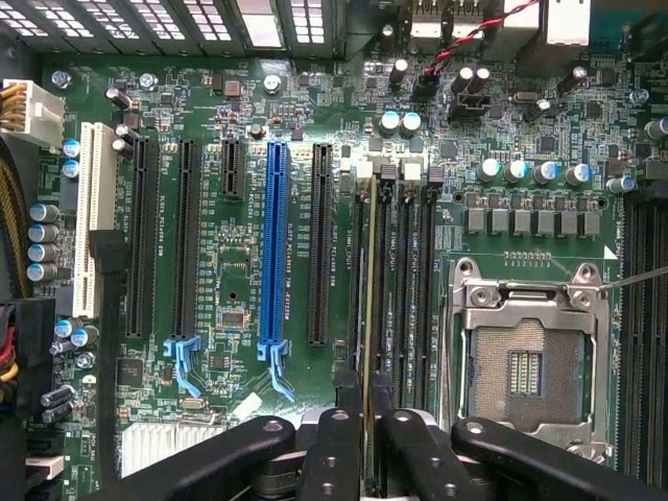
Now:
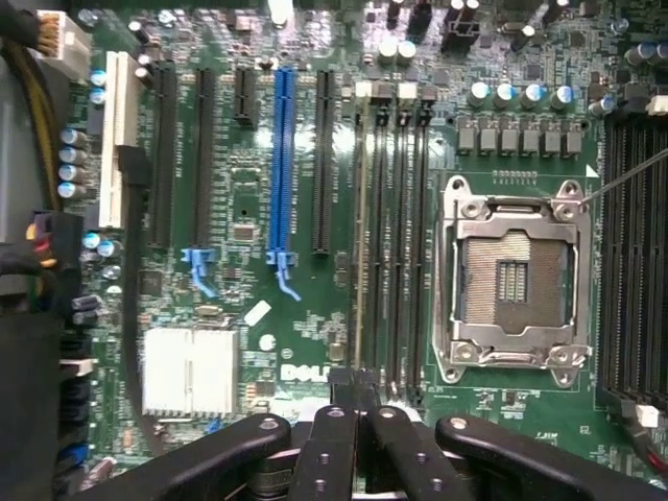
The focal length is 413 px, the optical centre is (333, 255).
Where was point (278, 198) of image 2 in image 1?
[270, 282]
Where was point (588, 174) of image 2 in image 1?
[606, 256]
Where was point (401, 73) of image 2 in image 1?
[404, 144]
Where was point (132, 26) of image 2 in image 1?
[109, 93]
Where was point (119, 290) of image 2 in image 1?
[95, 381]
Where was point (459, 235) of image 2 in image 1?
[468, 324]
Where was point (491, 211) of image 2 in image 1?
[502, 297]
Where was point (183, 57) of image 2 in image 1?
[166, 125]
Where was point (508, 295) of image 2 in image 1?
[521, 388]
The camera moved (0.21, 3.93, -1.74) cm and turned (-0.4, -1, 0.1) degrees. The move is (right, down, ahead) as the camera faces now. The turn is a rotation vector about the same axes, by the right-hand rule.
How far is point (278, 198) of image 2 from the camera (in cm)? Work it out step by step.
In image 1: (270, 282)
Lens distortion: small
Without the rotation = (270, 282) rotated by (0.4, 1, -0.1) degrees = (277, 279)
Parallax in y = 279 - 198 = 81 px
Pixels from centre = 279 - 255 = 24 px
Depth = (focal length * move down - pixels from centre * move ahead) / parallax = (413 * 3.93 - 24 * (-1.74)) / 81 = (1623.09 - (-41.76)) / 81 = 1664.85 / 81 = 20.6 cm
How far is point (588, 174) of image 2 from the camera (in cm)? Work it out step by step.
In image 1: (606, 256)
Lens distortion: small
Without the rotation = (606, 256) rotated by (0.4, 1, -0.1) degrees = (616, 253)
Parallax in y = 253 - 174 = 79 px
Pixels from centre = 253 - 255 = -2 px
Depth = (focal length * move down - pixels from centre * move ahead) / parallax = (413 * 3.93 - (-2) * (-1.74)) / 79 = (1623.09 - 3.48) / 79 = 1619.61 / 79 = 20.5 cm
